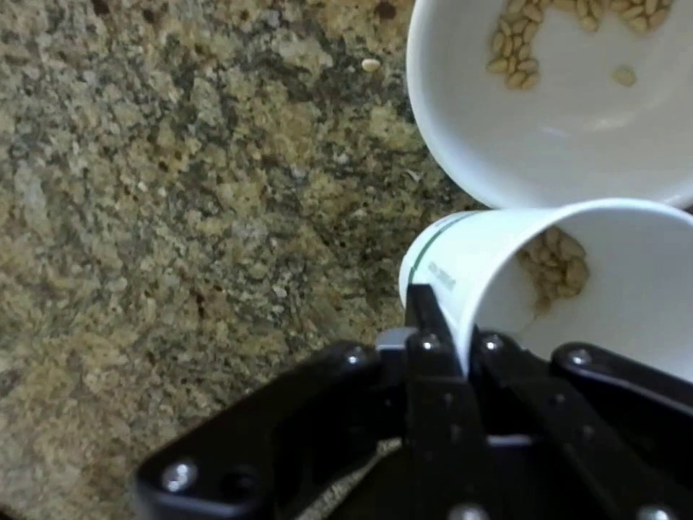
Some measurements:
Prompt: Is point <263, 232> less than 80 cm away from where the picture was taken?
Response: yes

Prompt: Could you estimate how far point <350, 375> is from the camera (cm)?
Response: ~11.3 cm

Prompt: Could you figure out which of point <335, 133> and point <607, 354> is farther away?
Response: point <335, 133>

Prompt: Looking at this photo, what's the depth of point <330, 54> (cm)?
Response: ~26.5 cm

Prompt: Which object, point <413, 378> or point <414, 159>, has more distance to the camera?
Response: point <414, 159>

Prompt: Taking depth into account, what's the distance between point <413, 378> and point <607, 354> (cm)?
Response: ~4.9 cm

